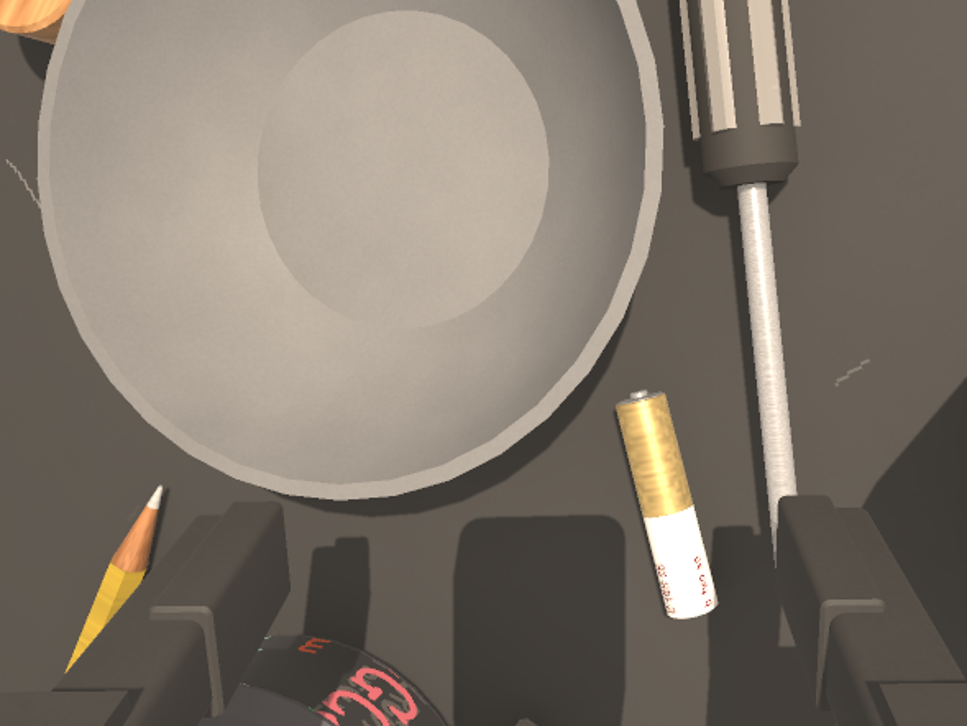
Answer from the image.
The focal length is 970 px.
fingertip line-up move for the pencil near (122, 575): 10.1 centimeters left; 4.9 centimeters down
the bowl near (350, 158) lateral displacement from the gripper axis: 4.5 centimeters left
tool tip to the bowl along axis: 8.5 centimeters
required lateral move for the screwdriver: right
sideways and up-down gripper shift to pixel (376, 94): 3.8 centimeters left; 6.1 centimeters up
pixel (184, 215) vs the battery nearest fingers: the battery
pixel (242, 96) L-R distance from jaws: 6.9 centimeters left
